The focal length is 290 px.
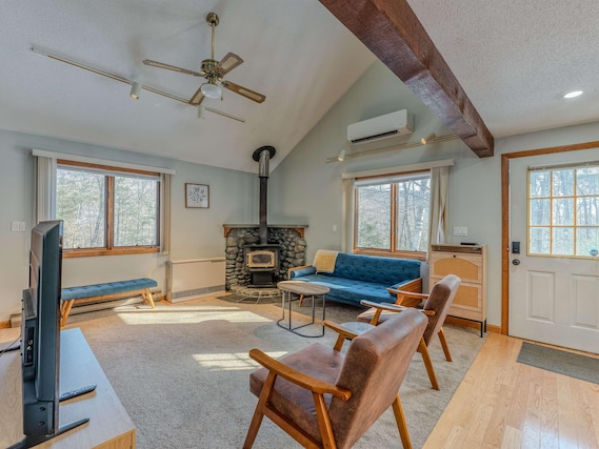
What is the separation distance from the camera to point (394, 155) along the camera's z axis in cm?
427

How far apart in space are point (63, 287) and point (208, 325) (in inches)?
81.4

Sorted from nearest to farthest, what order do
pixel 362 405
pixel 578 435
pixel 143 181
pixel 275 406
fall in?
pixel 362 405
pixel 275 406
pixel 578 435
pixel 143 181

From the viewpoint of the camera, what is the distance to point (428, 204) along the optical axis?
3.96m

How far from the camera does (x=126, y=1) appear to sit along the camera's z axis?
261 cm

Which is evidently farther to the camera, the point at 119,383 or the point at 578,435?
the point at 119,383

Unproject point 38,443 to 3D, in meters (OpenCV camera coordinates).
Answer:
(-0.80, 0.67, 0.90)

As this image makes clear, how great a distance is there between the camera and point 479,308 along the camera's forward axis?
10.3 ft

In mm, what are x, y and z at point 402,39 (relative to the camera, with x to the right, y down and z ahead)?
(504, -900, 1372)

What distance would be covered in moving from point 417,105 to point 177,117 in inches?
133

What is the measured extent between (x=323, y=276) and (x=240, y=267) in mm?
1762

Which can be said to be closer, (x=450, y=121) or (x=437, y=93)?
(x=437, y=93)

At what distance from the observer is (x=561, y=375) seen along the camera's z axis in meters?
2.34

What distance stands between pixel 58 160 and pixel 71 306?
1893mm

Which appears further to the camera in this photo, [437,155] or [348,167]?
[348,167]

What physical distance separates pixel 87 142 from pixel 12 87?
1017mm

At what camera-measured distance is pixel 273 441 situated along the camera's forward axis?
1685mm

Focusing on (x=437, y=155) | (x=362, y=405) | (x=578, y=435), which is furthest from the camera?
(x=437, y=155)

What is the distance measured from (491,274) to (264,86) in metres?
3.84

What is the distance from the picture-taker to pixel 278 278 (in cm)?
553

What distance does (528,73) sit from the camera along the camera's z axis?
1.89 meters

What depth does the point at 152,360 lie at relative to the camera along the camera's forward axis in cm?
267

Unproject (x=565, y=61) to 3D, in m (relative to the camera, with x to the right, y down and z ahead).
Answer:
(1.69, -1.03, 1.75)
